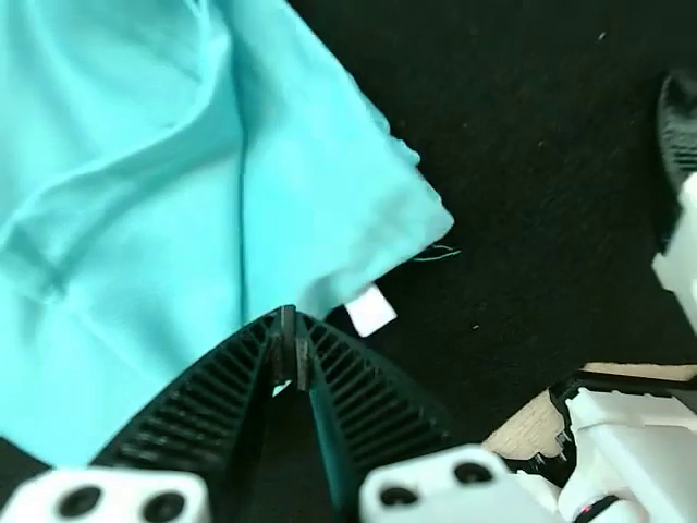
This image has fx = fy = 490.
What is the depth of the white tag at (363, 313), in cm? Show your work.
Actual size ≈ 1.5 cm
Edge pixels: (352, 322), (386, 299)
Apparent size = √((386 − 352)² + (322 − 299)²) = 41 px
Depth = focal length × actual size ÷ apparent size = 490 × 1.5 ÷ 41 = 17.9 cm
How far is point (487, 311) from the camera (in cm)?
18.3
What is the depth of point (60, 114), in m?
0.151
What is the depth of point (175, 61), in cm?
14.6
